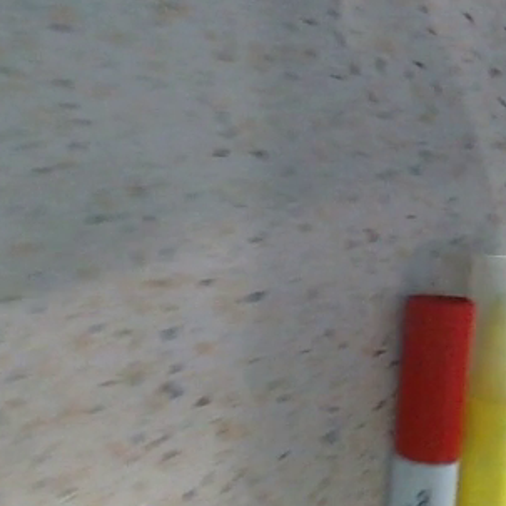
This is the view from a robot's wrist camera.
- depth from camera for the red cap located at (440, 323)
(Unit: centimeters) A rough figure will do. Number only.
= 15
